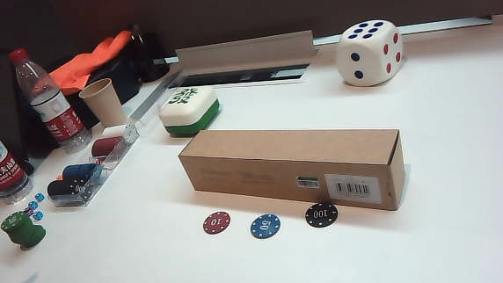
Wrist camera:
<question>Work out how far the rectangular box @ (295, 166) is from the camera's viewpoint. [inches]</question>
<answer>18.9 in.</answer>
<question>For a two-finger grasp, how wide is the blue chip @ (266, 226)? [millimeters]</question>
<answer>37 mm.</answer>
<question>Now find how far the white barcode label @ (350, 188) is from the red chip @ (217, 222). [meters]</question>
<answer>0.180 m.</answer>
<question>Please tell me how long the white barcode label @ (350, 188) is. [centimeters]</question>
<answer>5.9 cm.</answer>
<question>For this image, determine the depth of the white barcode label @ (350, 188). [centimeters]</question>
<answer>46.0 cm.</answer>
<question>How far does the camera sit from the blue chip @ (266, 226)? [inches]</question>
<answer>19.6 in.</answer>
